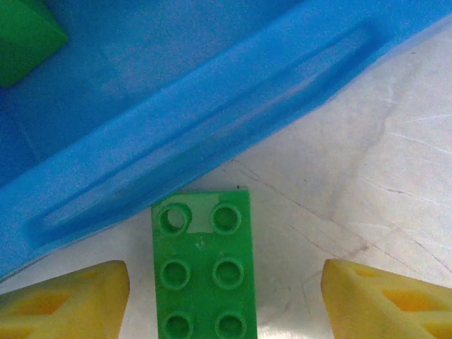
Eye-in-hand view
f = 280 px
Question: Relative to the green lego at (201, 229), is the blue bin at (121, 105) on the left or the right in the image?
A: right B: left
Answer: B

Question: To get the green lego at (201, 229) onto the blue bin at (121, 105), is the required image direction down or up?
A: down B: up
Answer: B

